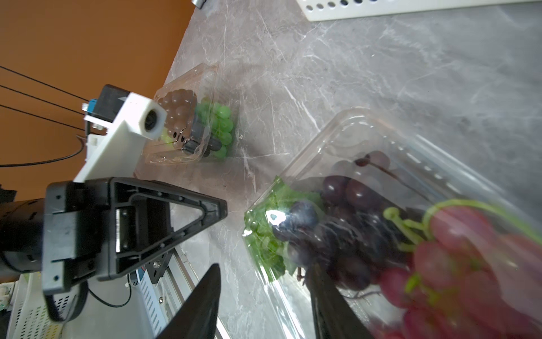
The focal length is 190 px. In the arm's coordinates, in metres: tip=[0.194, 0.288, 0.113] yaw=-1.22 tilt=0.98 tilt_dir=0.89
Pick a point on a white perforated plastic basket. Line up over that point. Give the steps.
White perforated plastic basket: pixel (332, 11)
Spot straight below the gripper: (297, 266)
Error right in the picture ≈ 0.032 m
Error up in the picture ≈ 0.244 m
Picture right, in the arm's axes = (cos(yaw), sin(yaw)) = (cos(-1.22), sin(-1.22)) = (0.344, -0.939)
Picture up, in the arm's axes = (-sin(yaw), cos(yaw)) = (0.939, 0.344)
Move = error right * picture right + error up * picture up = 0.032 * (0.344, -0.939) + 0.244 * (0.939, 0.344) = (0.240, 0.054) m
Goal = tip + move = (0.194, 0.288) + (0.240, 0.054) = (0.434, 0.342) m
Length of the move = sqrt(0.240^2 + 0.054^2) = 0.246 m
Lined up before the move (within 0.02 m)? 0.246 >= 0.02, so no
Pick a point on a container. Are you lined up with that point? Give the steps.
Container: pixel (198, 101)
Spot straight below the gripper: (297, 266)
Error right in the picture ≈ -0.134 m
Error up in the picture ≈ 0.172 m
Picture right, in the arm's axes = (cos(yaw), sin(yaw)) = (cos(-1.22), sin(-1.22)) = (0.344, -0.939)
Picture up, in the arm's axes = (-sin(yaw), cos(yaw)) = (0.939, 0.344)
Move = error right * picture right + error up * picture up = -0.134 * (0.344, -0.939) + 0.172 * (0.939, 0.344) = (0.115, 0.185) m
Goal = tip + move = (0.194, 0.288) + (0.115, 0.185) = (0.309, 0.473) m
Length of the move = sqrt(0.115^2 + 0.185^2) = 0.218 m
Lined up (within 0.02 m)? 0.218 >= 0.02, so no
